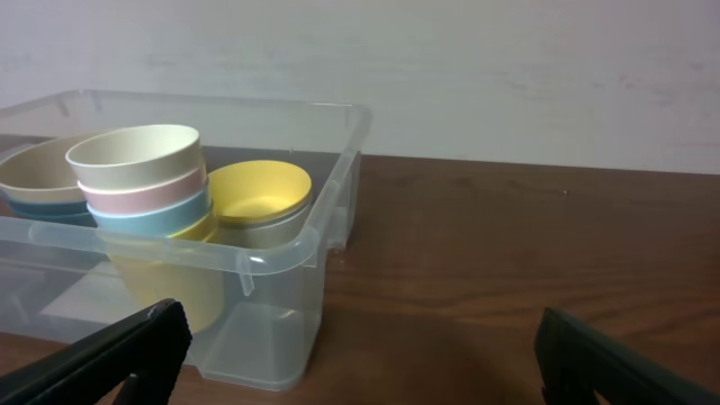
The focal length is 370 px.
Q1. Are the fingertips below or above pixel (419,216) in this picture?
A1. below

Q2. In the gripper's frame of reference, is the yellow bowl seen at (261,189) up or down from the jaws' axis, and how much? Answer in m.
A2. down by 0.094m

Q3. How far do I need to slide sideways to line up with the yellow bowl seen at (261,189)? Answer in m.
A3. left by 0.114m

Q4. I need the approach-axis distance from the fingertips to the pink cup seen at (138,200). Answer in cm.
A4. 11.9cm

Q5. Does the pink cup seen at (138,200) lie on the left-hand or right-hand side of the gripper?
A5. left

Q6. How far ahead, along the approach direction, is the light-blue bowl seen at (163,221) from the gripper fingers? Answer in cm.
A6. 12.4cm

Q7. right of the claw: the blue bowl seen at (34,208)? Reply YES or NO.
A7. NO

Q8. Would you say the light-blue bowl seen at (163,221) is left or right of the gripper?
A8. left

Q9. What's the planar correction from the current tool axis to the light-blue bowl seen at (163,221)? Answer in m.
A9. left by 0.119m; down by 0.032m

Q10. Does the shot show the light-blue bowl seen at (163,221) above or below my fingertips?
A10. above

